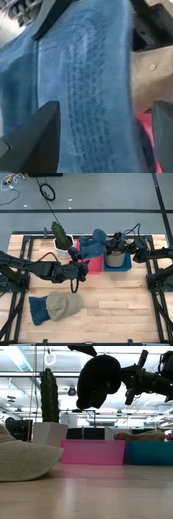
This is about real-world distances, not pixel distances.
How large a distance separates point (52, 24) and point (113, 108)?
0.08m

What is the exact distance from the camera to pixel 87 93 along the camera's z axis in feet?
0.51

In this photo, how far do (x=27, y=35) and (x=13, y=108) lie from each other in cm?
5.1

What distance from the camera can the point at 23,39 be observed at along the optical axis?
207 mm

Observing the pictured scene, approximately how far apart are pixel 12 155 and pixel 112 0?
11.7 cm

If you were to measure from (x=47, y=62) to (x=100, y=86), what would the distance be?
4.8 centimetres

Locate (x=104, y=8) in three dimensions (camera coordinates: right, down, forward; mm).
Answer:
(10, -43, 162)

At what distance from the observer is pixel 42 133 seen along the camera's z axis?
0.08 metres

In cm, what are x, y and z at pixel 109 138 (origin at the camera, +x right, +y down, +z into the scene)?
(1.1, 2.5, 14.7)

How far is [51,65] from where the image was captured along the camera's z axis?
0.18 meters

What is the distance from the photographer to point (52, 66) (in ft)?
0.58

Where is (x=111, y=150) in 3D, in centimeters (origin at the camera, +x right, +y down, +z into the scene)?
(1.2, 3.1, 14.6)

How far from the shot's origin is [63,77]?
16.8 cm

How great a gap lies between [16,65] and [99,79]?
7.3 cm

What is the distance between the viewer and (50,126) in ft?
0.28

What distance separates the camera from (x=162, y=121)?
9.5 cm

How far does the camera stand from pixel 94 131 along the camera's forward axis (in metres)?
0.15
